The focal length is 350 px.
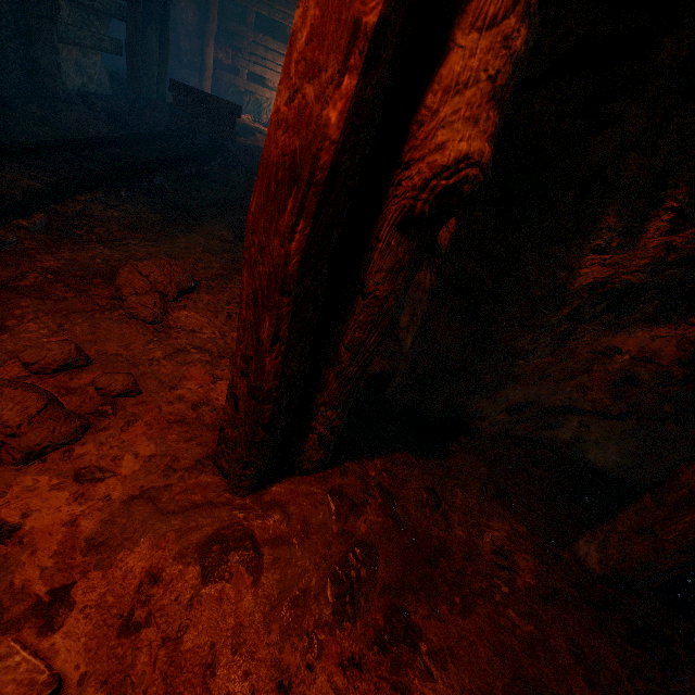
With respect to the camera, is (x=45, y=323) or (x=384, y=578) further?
(x=45, y=323)

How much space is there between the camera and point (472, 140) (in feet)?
2.53

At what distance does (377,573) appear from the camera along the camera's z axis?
1451 millimetres

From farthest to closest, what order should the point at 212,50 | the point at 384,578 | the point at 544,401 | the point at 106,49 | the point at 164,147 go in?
the point at 212,50, the point at 106,49, the point at 164,147, the point at 544,401, the point at 384,578

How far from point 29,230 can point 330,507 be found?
283cm

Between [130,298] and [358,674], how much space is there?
2.13m

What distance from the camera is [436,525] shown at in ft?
5.85

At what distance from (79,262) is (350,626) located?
263 cm

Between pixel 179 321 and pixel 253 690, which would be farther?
pixel 179 321

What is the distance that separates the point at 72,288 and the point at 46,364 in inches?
27.7

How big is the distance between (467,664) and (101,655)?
1.23m

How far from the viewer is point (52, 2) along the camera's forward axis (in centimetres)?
440

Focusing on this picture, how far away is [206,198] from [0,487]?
3914 mm

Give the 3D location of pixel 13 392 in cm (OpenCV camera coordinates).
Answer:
(-133, 18, 139)

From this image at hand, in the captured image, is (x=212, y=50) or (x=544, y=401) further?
(x=212, y=50)

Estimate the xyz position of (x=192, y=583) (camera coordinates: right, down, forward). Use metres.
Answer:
(-0.52, 0.79, 1.17)

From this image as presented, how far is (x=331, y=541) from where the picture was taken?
1.41 meters

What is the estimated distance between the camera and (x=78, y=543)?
121 centimetres

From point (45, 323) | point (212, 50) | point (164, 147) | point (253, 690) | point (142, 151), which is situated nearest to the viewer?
point (253, 690)

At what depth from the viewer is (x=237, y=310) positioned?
2461mm

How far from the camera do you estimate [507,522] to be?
1948 mm

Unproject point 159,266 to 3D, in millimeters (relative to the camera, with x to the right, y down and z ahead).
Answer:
(-1181, -507, 2178)

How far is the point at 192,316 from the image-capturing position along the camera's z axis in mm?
2246
